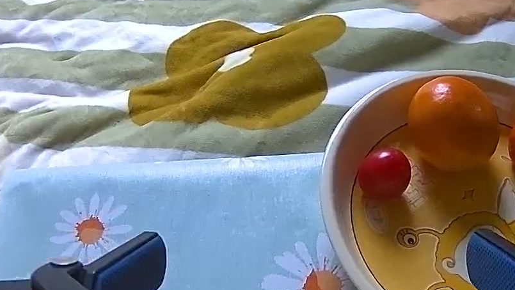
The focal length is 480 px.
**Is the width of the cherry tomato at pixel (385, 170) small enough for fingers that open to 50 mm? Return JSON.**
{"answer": true}

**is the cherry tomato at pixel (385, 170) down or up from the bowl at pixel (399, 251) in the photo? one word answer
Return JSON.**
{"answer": "up"}

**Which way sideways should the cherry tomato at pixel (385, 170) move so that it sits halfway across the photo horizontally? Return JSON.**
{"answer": "left"}

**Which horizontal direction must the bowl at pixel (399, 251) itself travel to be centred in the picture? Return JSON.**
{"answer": "left"}

